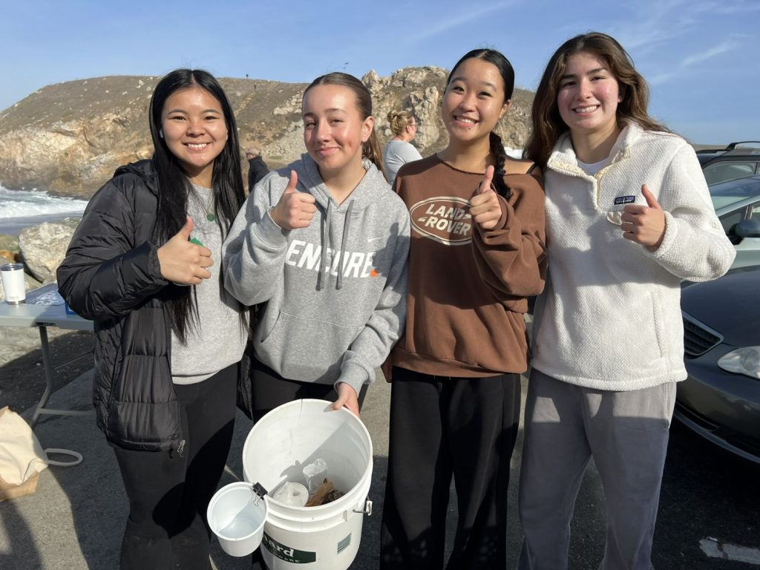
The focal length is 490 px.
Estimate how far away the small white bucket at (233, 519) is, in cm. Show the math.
Edges: (239, 481), (238, 557)
Real span ≈ 20.9 cm
Span in pixels = √((239 − 238)² + (557 − 481)²) = 76 px
Depth = focal length × real span / span in pixels = 490 × 20.9 / 76 = 134.8 cm
